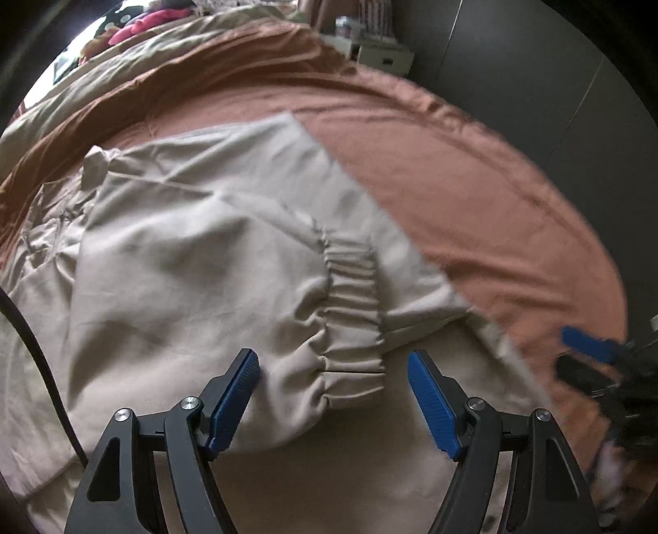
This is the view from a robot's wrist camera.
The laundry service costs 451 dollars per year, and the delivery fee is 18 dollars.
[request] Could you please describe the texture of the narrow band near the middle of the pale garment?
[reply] The band is gathered into small ruffles, as if it were elasticated.
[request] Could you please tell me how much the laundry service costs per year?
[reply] The laundry service costs 451 dollars per year.
[request] When you look at this photo, can you tell me which of the two, the surface at column 270, row 270 or the rust-brown bedspread at column 473, row 185, is positioned farther away from the camera that took it?
[reply] rust-brown bedspread at column 473, row 185
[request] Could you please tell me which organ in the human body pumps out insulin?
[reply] The pancreas
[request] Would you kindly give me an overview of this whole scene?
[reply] A pale beige piece of clothing is spread on a soft surface covered in reddish-brown and light-coloured fabric. Dark gripper fingers with blue pads reach in from the bottom, and another similar blue-tipped device is partly visible at the right. A dark tiled floor and a small white piece of furniture can be seen in the background.
[request] Based on this photo, what's the distance between the beige jacket at column 185, row 255 and the surface at column 361, row 394? Measure in meters. A rough figure will do. Just the number.
[reply] 0.12
[request] what is distance of the beige jacket at column 185, row 255 to the camera
Measure in meters. A rough figure will do. Just the number.
[reply] 0.13
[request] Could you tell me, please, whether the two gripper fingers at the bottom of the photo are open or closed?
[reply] The two gripper fingers are open, with a clear gap between them.
